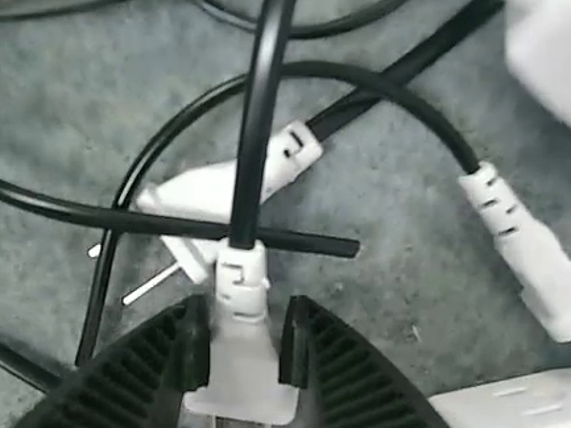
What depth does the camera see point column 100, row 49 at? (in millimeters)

Approximately 122 millimeters.

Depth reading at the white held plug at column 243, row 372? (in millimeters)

It's about 123 millimeters away.

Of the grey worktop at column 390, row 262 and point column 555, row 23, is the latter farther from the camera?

no

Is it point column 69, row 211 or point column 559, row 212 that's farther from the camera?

Point column 559, row 212 sits farther back.

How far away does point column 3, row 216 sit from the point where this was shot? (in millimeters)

124 millimeters or so.

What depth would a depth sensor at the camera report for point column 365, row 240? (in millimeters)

139 millimeters.

